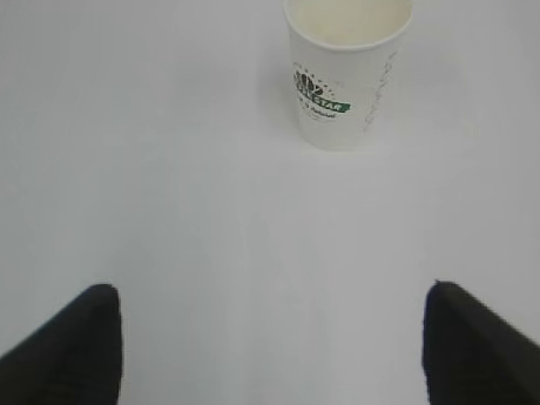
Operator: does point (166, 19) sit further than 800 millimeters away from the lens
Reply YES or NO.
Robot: NO.
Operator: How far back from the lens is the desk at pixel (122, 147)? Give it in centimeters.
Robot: 44.7 centimeters.
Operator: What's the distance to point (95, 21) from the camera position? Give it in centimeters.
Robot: 53.7 centimeters.
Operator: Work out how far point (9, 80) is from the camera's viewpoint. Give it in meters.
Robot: 0.491 meters.
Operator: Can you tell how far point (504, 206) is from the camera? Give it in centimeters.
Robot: 41.2 centimeters.
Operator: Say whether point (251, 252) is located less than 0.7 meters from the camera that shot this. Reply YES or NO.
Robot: YES.
